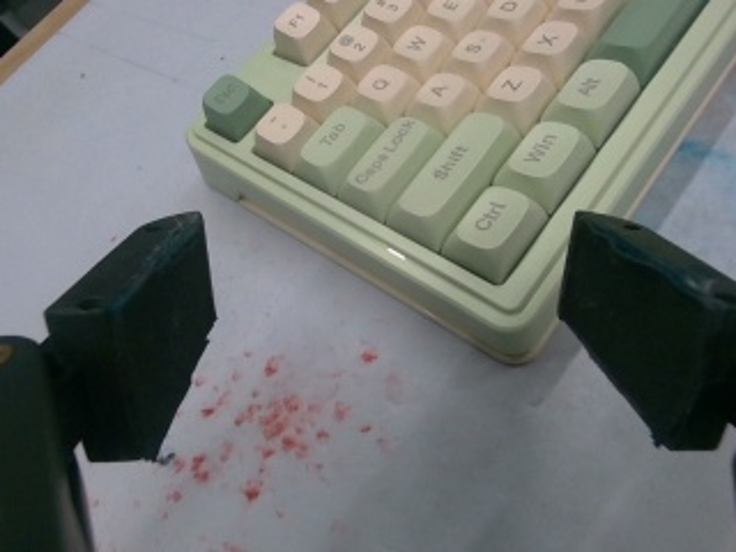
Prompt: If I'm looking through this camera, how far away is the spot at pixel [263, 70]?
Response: 7.2 inches

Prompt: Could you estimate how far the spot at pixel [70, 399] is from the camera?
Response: 2.8 inches

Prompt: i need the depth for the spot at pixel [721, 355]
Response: 2.9 inches

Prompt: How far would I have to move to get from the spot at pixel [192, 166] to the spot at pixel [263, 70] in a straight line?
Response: 2.4 inches

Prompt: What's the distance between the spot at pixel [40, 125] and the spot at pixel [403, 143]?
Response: 9.8 inches

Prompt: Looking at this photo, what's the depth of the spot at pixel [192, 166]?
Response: 8.6 inches

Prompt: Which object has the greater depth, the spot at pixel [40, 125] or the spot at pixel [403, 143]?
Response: the spot at pixel [40, 125]

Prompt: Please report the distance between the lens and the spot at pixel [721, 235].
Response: 5.2 inches

